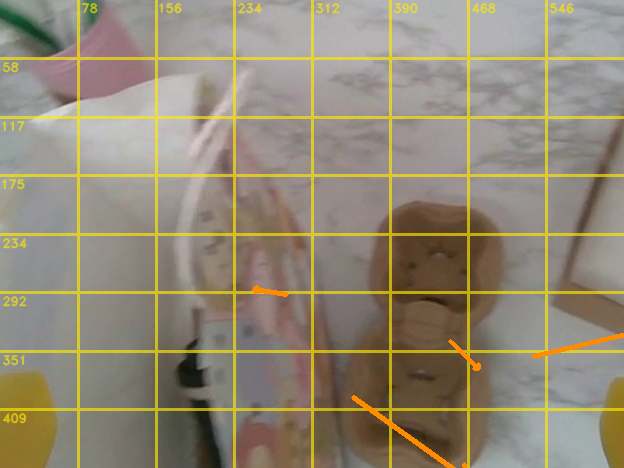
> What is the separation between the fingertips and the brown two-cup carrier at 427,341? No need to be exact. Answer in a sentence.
The brown two-cup carrier at 427,341 is 35 centimetres away.
